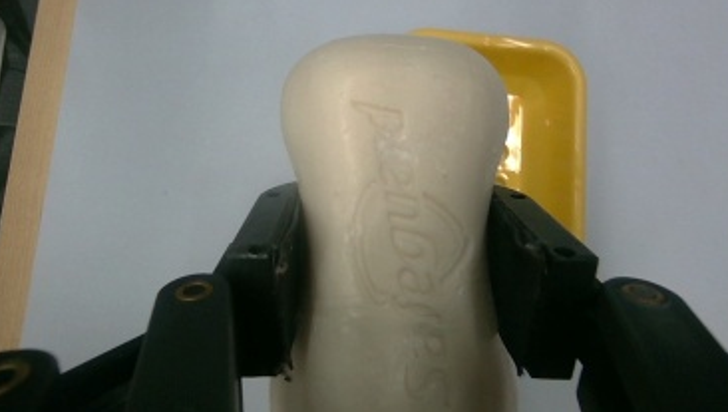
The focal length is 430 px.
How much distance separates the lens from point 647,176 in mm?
235

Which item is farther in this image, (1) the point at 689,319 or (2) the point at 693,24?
(2) the point at 693,24

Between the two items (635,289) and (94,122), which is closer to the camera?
(635,289)

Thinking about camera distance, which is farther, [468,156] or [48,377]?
[468,156]

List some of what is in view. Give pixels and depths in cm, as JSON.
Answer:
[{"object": "dish", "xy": [544, 120], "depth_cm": 21.1}, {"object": "pale cream moulded bar", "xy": [394, 229], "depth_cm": 7.4}]

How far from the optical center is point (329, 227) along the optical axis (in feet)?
0.250

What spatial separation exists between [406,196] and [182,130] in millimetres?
178

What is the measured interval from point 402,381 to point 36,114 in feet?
0.854

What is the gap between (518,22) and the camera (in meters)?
0.236

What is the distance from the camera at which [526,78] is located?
21.0cm

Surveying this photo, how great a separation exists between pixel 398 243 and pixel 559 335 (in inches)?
1.19

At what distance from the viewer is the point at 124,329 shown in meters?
0.206

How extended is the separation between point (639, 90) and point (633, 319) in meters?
0.222

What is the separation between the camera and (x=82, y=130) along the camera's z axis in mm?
212

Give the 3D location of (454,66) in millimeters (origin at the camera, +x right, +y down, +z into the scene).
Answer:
(16, -25, 78)

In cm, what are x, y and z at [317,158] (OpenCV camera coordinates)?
(-0.9, -0.9, 7.9)

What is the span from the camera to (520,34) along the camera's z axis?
9.28 inches

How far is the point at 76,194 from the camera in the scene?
20.9 cm
